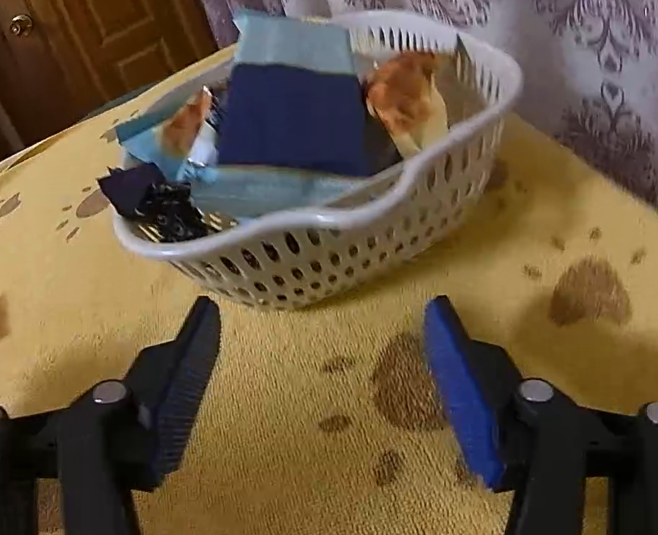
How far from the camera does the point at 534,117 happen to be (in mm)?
300

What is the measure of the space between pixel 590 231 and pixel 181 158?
17.2cm

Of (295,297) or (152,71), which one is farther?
(152,71)

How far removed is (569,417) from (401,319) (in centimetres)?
10.3

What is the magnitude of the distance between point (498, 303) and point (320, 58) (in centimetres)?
12.5

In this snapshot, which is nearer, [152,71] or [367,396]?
[367,396]

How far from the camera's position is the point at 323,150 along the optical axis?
0.139 metres

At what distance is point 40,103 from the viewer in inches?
45.04

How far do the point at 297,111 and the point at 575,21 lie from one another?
24.0 cm

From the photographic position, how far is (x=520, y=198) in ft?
0.605

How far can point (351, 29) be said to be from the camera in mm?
234

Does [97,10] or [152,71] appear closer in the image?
[97,10]

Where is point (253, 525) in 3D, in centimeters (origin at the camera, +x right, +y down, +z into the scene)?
(-2.4, 8.9, 13.1)

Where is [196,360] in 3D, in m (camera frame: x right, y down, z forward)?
(-0.031, 0.023, 0.101)

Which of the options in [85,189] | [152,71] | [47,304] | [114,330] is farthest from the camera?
[152,71]

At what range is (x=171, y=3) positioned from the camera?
109.3 cm

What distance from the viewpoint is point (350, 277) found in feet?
0.558

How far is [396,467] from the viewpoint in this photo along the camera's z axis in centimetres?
13.4

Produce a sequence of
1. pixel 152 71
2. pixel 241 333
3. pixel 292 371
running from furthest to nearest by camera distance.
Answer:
pixel 152 71, pixel 241 333, pixel 292 371

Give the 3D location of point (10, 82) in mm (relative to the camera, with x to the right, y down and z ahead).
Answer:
(-1038, -551, 1063)

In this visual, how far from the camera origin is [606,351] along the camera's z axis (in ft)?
0.410

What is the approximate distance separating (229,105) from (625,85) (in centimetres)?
27.7

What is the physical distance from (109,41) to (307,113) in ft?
4.323
